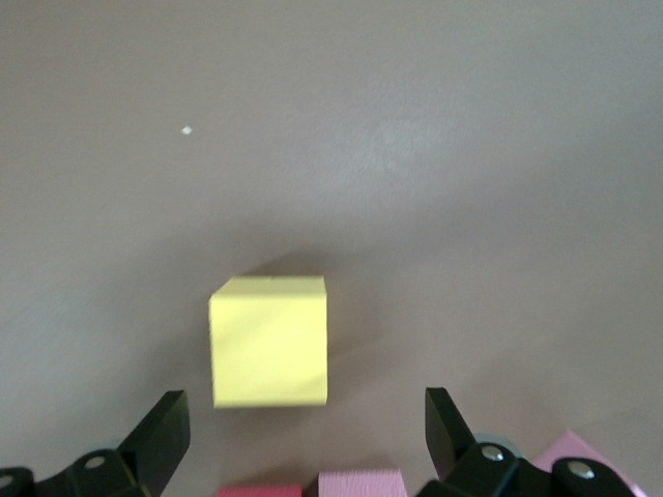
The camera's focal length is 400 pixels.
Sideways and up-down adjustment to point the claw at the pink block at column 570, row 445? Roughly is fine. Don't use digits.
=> One hundred eighty-two millimetres right / ninety-five millimetres down
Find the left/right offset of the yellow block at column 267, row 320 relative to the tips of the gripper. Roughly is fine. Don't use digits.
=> Twenty-six millimetres left
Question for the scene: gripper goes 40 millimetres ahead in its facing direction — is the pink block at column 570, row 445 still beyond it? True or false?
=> True
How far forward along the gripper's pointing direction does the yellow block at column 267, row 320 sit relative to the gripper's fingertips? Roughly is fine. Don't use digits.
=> Sixty-two millimetres
